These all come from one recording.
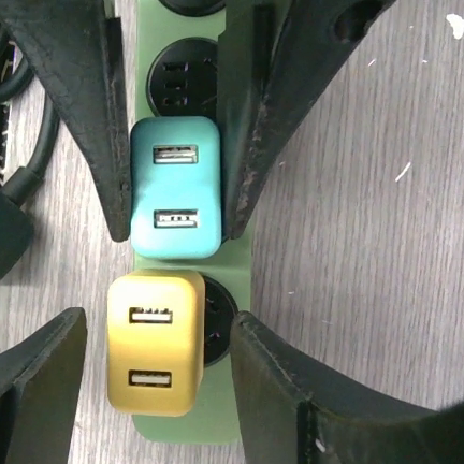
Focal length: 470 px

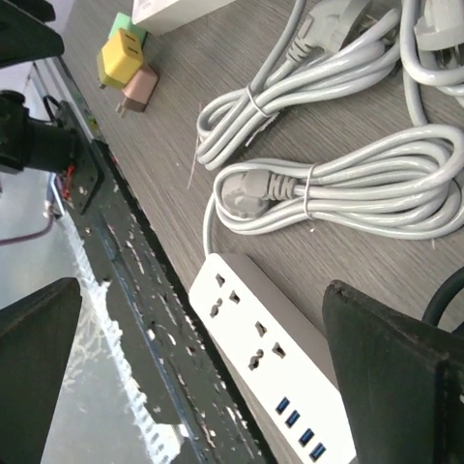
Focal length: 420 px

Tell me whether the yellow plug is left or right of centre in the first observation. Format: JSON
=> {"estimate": "left"}
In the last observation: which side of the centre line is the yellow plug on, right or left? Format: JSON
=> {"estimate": "left"}
